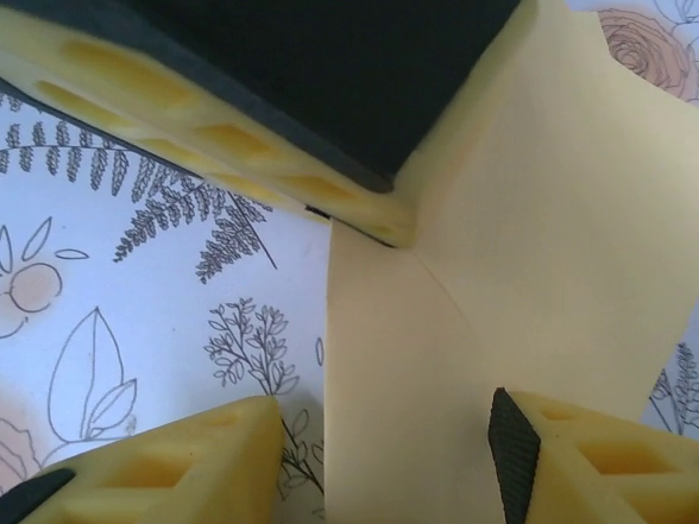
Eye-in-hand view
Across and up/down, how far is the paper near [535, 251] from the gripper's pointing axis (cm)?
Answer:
3.6 to the right; 2.2 up
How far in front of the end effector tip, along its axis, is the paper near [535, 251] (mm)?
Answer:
30
